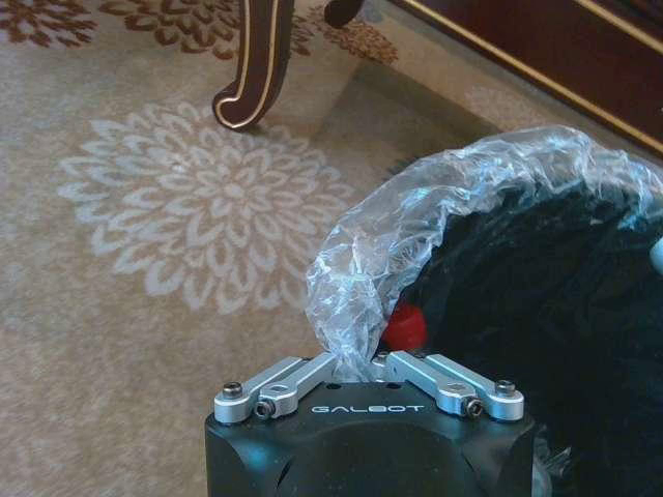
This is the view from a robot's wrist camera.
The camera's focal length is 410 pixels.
Seen from the camera, the spot at (398, 72) lies at a depth of 47.4 in.
Of the spot at (293, 114) and the spot at (254, 295), the one farther from the camera is the spot at (293, 114).
Out of the spot at (555, 115) and the spot at (394, 163), closest to the camera is the spot at (394, 163).
Of the spot at (349, 144) and the spot at (71, 474), the one sitting further away is the spot at (349, 144).
Straight-line distance, the spot at (71, 474) to the spot at (349, 144): 27.9 in.
The distance from the spot at (254, 295) to the spot at (293, 114) is 18.1 in.
